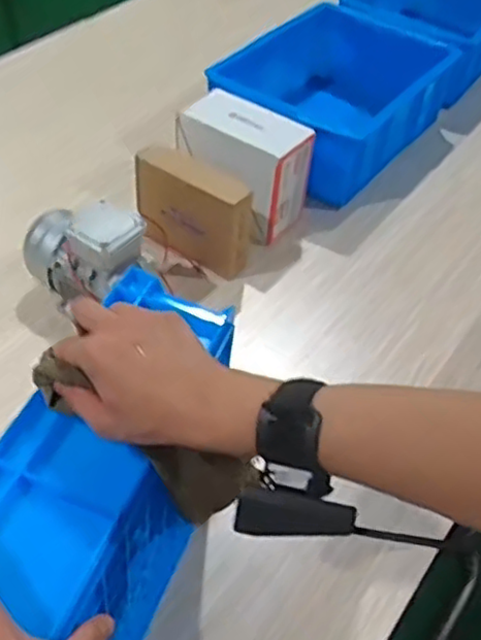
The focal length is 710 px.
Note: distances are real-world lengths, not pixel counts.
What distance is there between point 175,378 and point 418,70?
1.13 meters

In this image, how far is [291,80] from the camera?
138.2 centimetres

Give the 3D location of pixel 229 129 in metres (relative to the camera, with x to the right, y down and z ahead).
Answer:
(-0.016, -0.282, 1.054)

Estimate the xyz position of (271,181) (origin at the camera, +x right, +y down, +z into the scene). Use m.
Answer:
(0.046, -0.204, 1.049)

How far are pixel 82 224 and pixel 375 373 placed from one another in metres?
0.43

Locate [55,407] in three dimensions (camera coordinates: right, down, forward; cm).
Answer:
(-13.0, 6.1, 49.1)

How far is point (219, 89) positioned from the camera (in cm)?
112.4

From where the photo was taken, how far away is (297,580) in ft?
2.33

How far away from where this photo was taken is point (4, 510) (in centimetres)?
44.6

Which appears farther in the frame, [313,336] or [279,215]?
[279,215]

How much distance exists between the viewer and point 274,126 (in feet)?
3.42

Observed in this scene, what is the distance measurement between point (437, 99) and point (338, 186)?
32.2 cm

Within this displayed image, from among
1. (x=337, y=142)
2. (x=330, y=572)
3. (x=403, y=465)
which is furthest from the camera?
(x=337, y=142)

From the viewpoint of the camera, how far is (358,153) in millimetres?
1122

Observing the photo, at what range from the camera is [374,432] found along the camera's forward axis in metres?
0.38

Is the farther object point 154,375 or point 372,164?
point 372,164

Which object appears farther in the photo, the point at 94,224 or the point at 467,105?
the point at 467,105

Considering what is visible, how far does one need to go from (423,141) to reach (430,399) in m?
1.05

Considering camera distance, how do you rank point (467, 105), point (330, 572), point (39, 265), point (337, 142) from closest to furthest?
point (330, 572) < point (39, 265) < point (337, 142) < point (467, 105)

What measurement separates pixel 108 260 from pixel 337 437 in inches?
22.20

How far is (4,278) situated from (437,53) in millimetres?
876

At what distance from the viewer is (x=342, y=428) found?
0.39m

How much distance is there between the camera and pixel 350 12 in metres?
1.33
